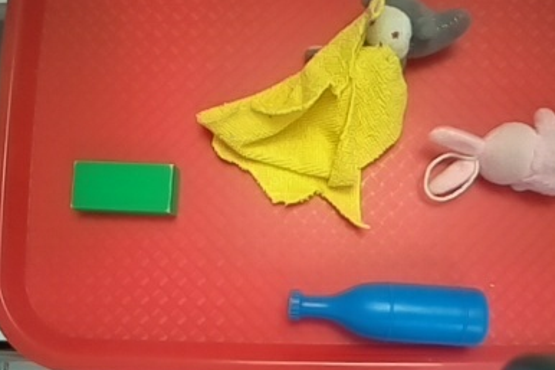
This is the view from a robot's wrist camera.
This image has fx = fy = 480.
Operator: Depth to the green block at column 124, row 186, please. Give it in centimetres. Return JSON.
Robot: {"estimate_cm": 27}
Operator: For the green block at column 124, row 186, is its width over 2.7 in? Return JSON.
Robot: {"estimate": false}
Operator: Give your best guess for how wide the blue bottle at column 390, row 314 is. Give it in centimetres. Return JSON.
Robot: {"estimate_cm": 3}
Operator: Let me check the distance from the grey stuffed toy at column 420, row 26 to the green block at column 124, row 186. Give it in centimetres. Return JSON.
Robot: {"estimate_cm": 19}
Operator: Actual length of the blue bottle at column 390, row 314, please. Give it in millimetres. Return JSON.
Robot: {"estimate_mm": 110}
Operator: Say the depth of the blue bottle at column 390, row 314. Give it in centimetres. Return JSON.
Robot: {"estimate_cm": 26}
